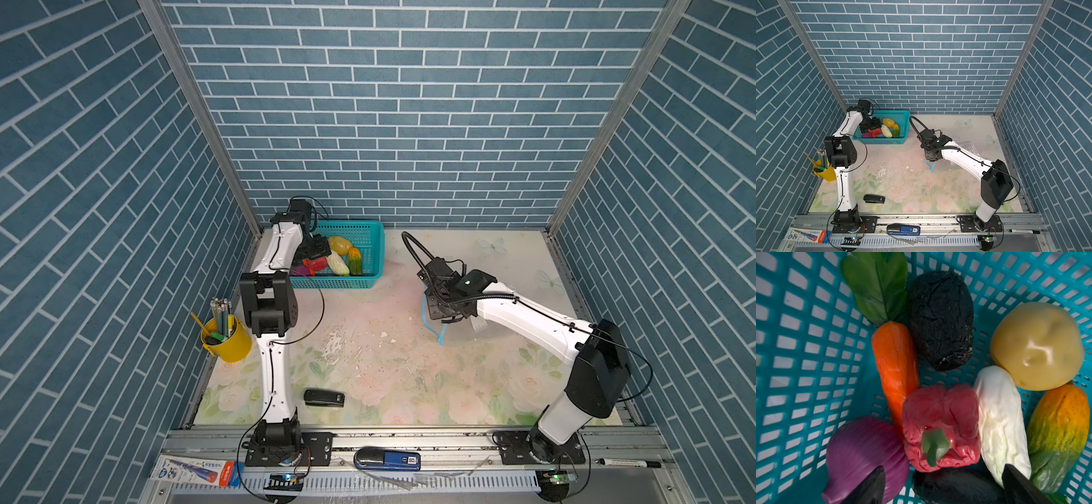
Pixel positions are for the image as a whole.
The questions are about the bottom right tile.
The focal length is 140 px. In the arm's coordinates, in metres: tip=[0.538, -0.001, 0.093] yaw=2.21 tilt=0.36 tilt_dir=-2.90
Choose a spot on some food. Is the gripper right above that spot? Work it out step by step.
Food: at (942, 424)
Spot straight below the gripper: (941, 464)
Offset right in the picture: about 0.002 m
Offset up in the picture: about 0.027 m
Picture right, in the arm's axes = (cos(yaw), sin(yaw)) = (cos(2.21), sin(2.21)) = (-0.597, 0.803)
Picture up, in the arm's axes = (-sin(yaw), cos(yaw)) = (-0.803, -0.597)
Move = offset right * picture right + offset up * picture up = 0.002 * (-0.597, 0.803) + 0.027 * (-0.803, -0.597) = (-0.023, -0.015) m
Target = tip + move = (0.538, -0.001) + (-0.023, -0.015) = (0.515, -0.016) m
Length of the move = sqrt((-0.023)^2 + (-0.015)^2) = 0.027 m
Lined up (within 0.02 m)? 0.027 >= 0.02, so no
